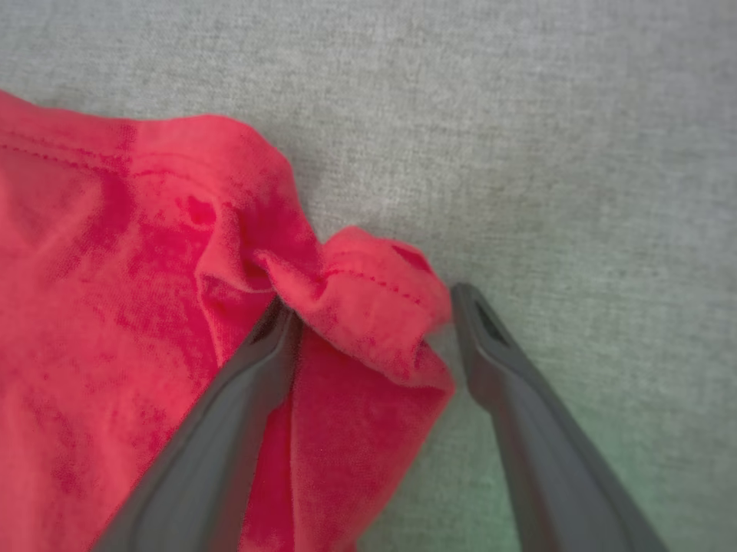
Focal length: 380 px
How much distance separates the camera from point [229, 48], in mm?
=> 119 millimetres
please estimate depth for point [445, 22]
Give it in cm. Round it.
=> 11 centimetres
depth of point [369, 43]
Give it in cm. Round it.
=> 11 centimetres
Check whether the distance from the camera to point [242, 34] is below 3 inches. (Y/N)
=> N
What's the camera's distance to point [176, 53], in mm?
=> 121 millimetres
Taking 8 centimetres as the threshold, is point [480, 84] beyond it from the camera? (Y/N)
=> Y
